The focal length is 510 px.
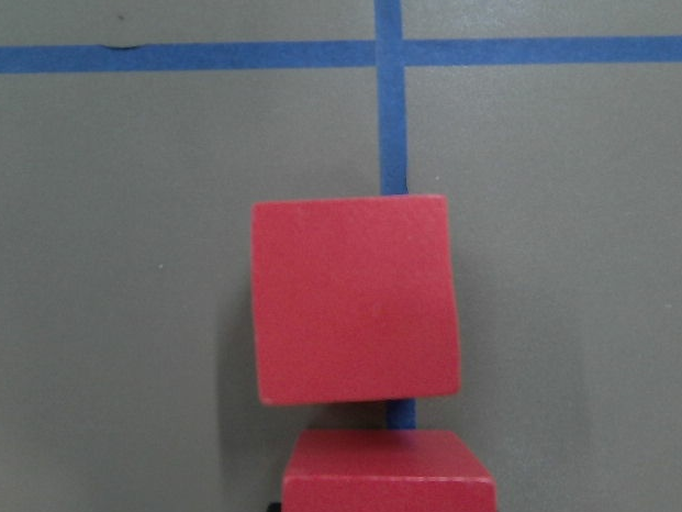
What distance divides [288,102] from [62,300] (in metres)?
0.105

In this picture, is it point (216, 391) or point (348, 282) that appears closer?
point (348, 282)

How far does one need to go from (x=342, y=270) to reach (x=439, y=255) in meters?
0.025

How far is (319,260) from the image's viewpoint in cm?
12.7

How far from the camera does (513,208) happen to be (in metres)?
0.179

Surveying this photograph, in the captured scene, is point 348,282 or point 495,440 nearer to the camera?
point 348,282

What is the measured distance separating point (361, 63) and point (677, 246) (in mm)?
130

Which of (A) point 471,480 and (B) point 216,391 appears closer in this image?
(A) point 471,480

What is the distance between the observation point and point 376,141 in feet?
0.592

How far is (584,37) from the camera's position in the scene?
18.5 cm

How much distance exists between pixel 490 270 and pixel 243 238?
87 mm

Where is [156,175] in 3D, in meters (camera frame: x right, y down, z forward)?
(-0.065, -0.029, 0.178)

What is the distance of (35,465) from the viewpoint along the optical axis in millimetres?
170

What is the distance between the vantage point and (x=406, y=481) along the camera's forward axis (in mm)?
118

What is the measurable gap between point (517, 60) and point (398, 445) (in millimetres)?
139

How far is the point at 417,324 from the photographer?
0.413 ft

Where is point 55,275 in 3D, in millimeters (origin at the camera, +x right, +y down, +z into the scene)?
(-99, 7, 175)

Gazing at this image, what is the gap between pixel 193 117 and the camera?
7.09 inches

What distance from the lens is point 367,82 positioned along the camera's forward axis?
18.2cm

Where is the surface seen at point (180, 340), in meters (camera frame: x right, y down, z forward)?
(-0.055, 0.029, 0.174)

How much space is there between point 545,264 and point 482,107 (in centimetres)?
6.0
